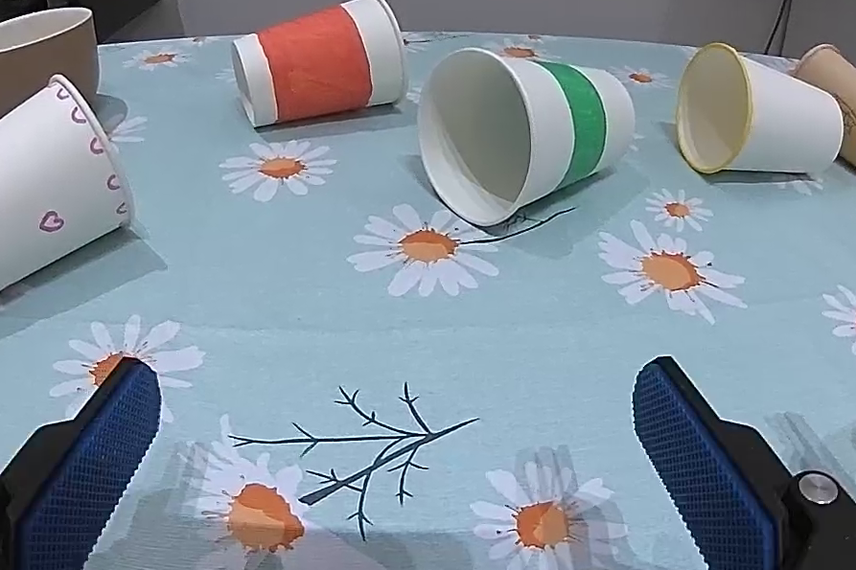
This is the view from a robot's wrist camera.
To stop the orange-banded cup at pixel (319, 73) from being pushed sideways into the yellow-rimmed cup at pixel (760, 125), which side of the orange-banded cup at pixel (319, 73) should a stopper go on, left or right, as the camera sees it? Right.
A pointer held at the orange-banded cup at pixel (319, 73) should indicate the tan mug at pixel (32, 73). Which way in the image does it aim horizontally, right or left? Left.
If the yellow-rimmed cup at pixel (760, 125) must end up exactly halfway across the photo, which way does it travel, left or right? Left.
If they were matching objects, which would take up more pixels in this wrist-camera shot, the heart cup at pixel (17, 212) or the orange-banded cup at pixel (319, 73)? The heart cup.
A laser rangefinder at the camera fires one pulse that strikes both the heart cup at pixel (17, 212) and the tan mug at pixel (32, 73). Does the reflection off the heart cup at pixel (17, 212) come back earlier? Yes.
